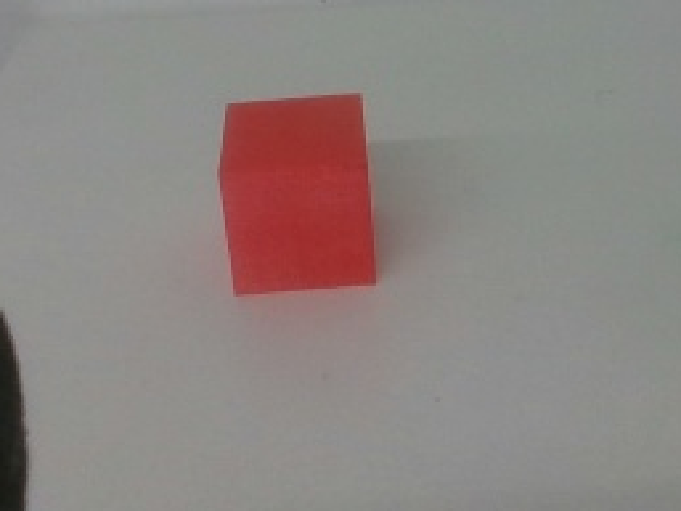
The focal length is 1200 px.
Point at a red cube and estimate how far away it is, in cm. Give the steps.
Position in the image: (295, 152)
Edge pixels: (288, 98), (303, 286)
Size in pixels = √((303 - 288)² + (286 - 98)²) = 189 px
Actual size ≈ 6.7 cm
Depth = focal length × actual size / size in pixels = 1200 × 6.7 / 189 = 42.5 cm
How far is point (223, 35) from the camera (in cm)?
61.6
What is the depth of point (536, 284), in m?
0.404
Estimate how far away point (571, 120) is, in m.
0.502
